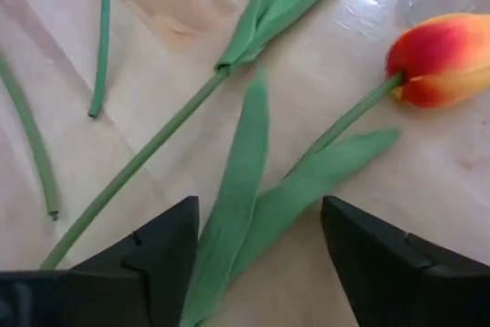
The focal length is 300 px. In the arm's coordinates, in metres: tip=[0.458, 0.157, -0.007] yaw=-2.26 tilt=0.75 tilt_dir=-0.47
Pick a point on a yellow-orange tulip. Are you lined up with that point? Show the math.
Yellow-orange tulip: at (459, 56)
Where the gripper would land if lowered vertically: (268, 212)
Offset right in the image ≈ 0.065 m
Offset up in the image ≈ 0.043 m
Image right, in the arm's axes = (cos(yaw), sin(yaw)) = (cos(-2.26), sin(-2.26)) = (-0.636, -0.772)
Image up, in the arm's axes = (-sin(yaw), cos(yaw)) = (0.772, -0.636)
Move = offset right * image right + offset up * image up = 0.065 * (-0.636, -0.772) + 0.043 * (0.772, -0.636) = (-0.008, -0.078) m
New position = tip + move = (0.458, 0.157) + (-0.008, -0.078) = (0.450, 0.079) m
Distance to move = sqrt((-0.008)^2 + (-0.078)^2) = 0.078 m
Lined up (within 0.02 m)? 0.078 >= 0.02, so no
